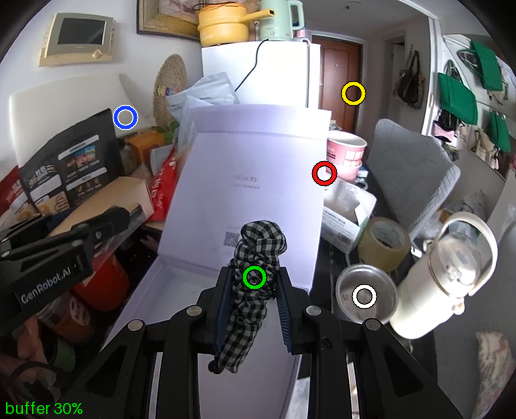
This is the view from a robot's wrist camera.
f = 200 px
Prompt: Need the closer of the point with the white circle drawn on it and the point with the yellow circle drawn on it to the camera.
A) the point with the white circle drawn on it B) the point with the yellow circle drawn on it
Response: A) the point with the white circle drawn on it

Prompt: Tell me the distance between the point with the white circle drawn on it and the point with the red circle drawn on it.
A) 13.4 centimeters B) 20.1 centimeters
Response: B) 20.1 centimeters

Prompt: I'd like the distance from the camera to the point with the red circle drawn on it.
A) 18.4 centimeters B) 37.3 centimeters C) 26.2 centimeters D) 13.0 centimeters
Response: C) 26.2 centimeters

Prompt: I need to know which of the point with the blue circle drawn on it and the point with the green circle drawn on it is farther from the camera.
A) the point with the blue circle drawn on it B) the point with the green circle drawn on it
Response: A) the point with the blue circle drawn on it

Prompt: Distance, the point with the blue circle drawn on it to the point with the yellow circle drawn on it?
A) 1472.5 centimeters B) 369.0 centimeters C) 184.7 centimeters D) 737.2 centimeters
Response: B) 369.0 centimeters

